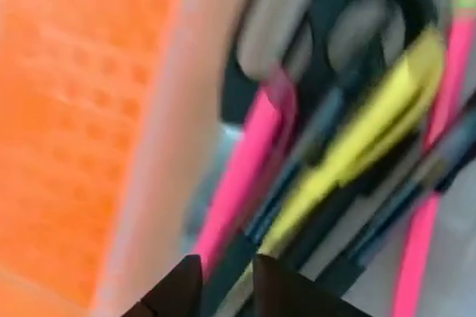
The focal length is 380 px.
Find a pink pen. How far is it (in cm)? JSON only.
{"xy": [264, 145], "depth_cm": 13.3}
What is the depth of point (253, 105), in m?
0.138
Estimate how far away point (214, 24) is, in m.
0.148
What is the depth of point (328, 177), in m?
0.125
